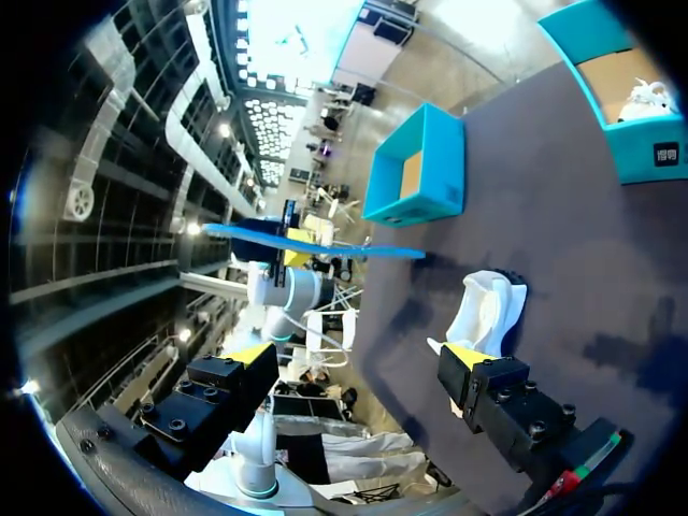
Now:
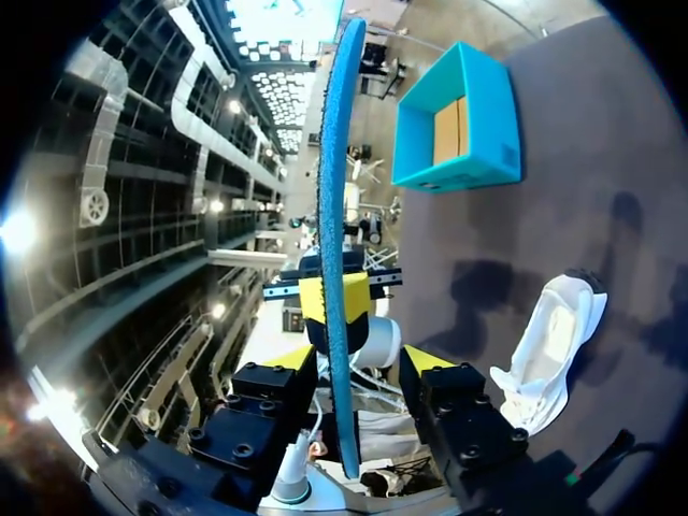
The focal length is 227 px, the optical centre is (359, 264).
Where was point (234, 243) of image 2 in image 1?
[207, 269]
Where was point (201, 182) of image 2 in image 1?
[182, 201]
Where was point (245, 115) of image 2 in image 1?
[233, 141]
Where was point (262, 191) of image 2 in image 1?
[239, 221]
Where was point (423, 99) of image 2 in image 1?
[394, 148]
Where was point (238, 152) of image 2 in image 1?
[221, 177]
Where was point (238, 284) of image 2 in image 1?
[206, 311]
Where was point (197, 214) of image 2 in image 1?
[174, 233]
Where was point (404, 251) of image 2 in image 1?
[370, 278]
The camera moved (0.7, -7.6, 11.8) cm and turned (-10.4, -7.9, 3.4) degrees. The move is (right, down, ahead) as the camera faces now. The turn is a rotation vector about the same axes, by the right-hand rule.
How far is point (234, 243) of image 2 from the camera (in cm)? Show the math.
Match in image 1: (207, 269)
Lens distortion: too large to triangulate
Depth by eye ≈ 661.4 cm
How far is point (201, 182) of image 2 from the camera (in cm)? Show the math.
Match in image 1: (182, 201)
Lens distortion: too large to triangulate
Depth by eye ≈ 486.0 cm
